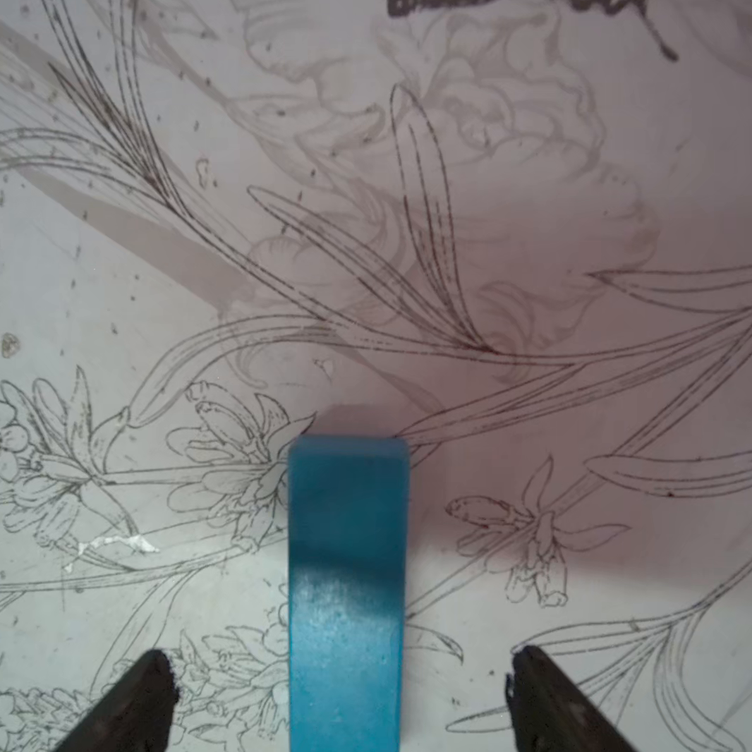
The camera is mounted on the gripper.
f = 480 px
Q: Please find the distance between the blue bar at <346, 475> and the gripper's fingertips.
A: 4.0 centimetres.
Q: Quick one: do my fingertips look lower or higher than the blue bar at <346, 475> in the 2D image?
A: Lower.
